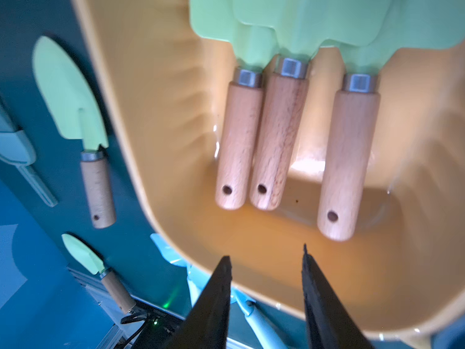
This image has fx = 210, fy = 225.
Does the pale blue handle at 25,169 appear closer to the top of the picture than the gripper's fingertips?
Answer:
yes
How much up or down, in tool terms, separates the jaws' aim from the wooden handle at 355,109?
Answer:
2.4 inches up
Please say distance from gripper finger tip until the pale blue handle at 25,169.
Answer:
about 16.4 inches
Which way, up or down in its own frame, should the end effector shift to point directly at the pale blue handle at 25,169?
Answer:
down
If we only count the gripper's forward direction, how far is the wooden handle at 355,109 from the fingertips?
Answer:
about 1.3 inches
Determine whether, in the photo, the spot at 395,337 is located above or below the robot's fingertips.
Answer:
below
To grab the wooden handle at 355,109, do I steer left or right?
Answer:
right
